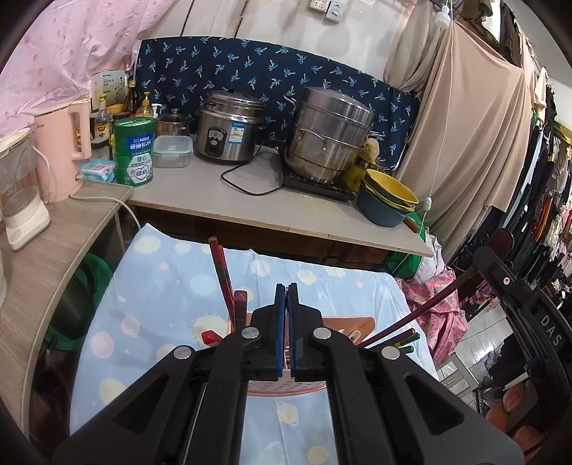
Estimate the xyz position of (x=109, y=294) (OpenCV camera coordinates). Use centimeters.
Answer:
(-31.4, 11.0, 28.4)

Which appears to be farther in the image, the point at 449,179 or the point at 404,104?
the point at 449,179

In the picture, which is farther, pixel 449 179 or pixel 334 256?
pixel 449 179

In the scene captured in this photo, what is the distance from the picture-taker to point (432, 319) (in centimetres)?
74.4

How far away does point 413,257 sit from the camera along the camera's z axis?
2.842 feet

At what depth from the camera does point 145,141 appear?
1.508 feet

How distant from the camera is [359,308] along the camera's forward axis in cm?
45.7

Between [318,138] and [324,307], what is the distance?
507mm

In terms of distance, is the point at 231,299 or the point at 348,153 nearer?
the point at 231,299

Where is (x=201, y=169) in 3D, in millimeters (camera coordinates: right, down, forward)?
(-297, -219, 702)

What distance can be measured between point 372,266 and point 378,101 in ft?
2.646

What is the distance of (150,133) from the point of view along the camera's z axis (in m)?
0.465

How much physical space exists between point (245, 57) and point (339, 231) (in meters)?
0.839

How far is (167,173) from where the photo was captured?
0.616m

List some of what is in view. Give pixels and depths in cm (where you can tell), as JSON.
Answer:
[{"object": "green tin", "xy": [133, 150], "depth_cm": 44.6}, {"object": "holder", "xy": [286, 387], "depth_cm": 23.7}, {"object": "blender", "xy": [21, 200]}, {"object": "steel steamer pot", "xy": [329, 136], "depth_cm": 64.7}, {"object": "rice cooker", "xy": [228, 129], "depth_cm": 67.9}, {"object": "counter", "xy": [286, 214], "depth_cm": 62.7}]

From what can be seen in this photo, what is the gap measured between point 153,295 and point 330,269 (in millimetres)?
401

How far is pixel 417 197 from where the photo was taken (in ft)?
3.624

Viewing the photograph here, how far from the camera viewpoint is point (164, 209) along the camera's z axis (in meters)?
0.506
